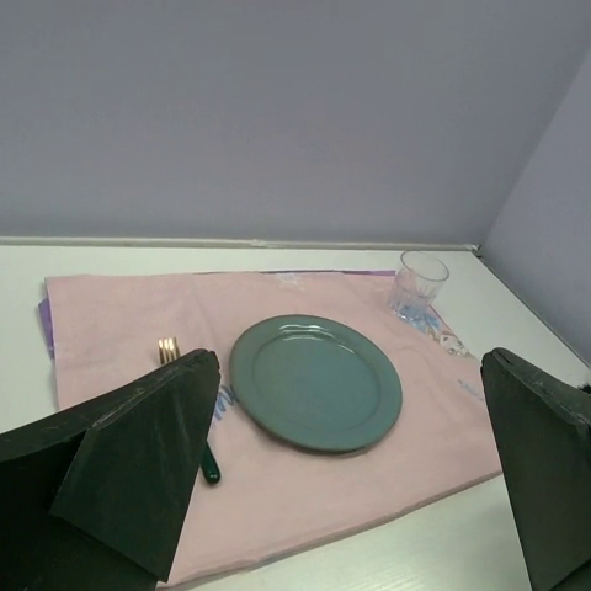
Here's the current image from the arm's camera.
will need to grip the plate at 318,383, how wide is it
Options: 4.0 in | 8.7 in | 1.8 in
8.7 in
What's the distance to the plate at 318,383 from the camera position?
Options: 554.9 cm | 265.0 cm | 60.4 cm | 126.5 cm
60.4 cm
